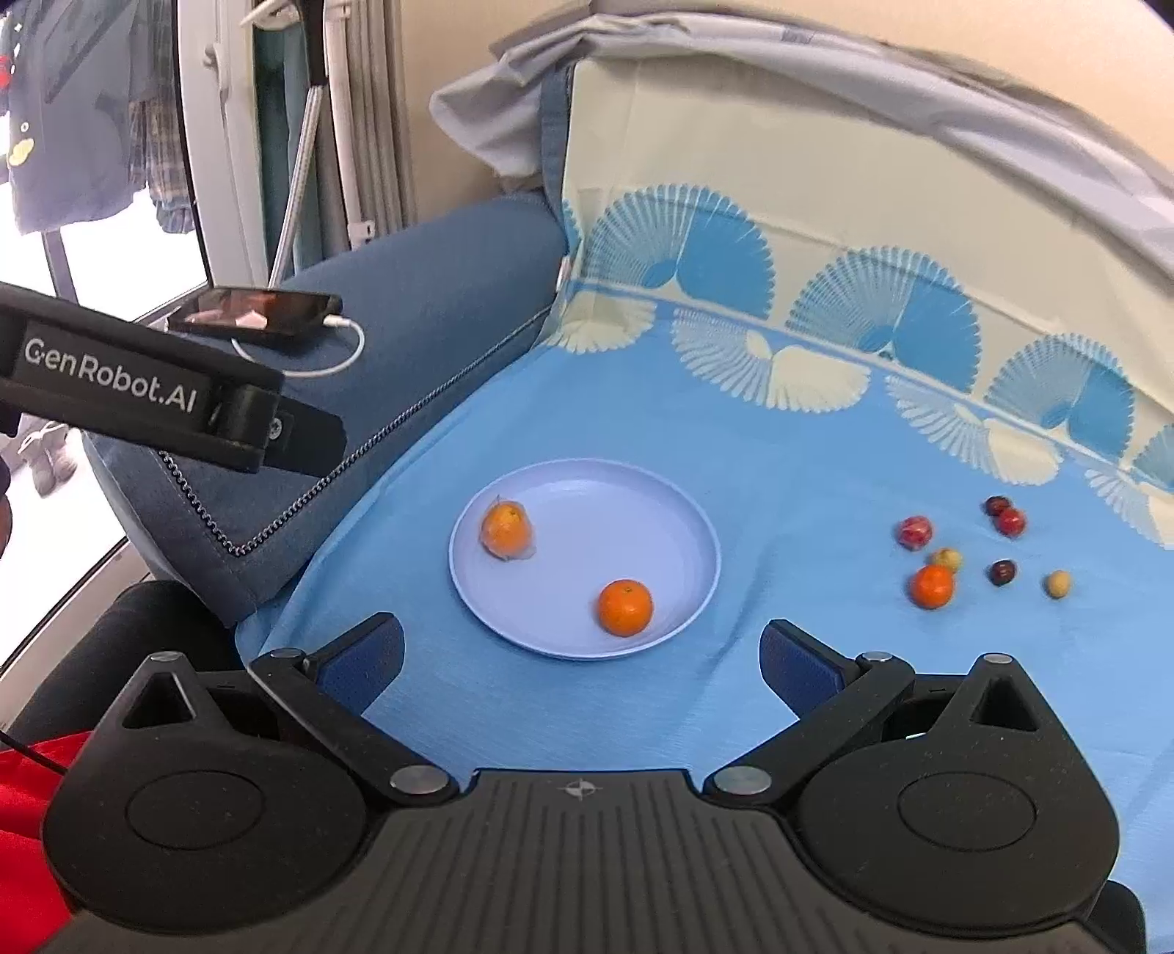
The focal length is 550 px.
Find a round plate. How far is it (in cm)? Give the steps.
Pixel: (690, 535)
Opposite edges: (449, 559), (719, 559)
Size in pixels = 719 - 449 = 270 px
Real size ≈ 20.1 cm
Depth = focal length * real size / size in pixels = 550 * 20.1 / 270 = 40.9 cm
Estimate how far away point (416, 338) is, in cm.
49.5
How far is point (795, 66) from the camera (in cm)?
49.5
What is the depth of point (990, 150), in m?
0.44
